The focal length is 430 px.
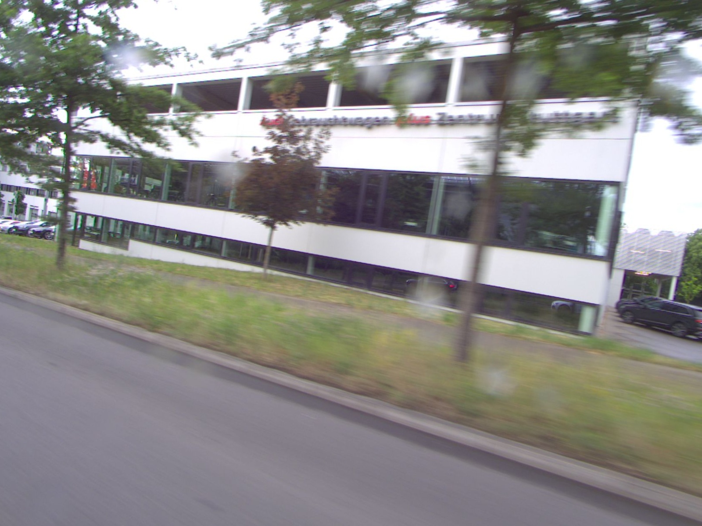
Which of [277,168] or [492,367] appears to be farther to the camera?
[277,168]

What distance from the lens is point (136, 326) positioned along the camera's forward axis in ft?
24.5

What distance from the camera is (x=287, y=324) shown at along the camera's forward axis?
7.01 m

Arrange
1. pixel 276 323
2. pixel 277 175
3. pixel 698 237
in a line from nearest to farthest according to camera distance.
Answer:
pixel 276 323 < pixel 277 175 < pixel 698 237

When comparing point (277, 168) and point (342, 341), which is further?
point (277, 168)

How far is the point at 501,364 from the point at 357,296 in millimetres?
10103

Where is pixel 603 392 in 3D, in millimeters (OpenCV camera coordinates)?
(3170, 1573, 5374)

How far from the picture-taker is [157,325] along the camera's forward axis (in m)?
7.17

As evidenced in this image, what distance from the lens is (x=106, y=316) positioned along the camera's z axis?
7.95 metres

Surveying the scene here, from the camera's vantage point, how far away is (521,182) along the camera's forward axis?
567cm

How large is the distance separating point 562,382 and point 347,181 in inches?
724

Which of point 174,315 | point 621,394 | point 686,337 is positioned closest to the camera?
point 621,394

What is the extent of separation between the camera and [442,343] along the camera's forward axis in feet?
25.0

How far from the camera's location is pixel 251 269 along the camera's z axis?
22717 mm

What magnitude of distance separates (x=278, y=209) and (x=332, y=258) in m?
4.50

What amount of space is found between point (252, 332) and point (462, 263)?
11864 millimetres

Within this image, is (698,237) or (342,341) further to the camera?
(698,237)

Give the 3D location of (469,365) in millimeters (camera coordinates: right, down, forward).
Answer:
(1633, 1360, 5928)

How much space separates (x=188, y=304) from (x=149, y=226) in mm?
22051

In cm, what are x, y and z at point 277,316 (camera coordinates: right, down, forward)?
(-142, 99, 830)

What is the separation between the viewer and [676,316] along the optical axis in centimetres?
2258

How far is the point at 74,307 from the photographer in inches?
336

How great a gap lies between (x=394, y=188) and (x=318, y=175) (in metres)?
10.3
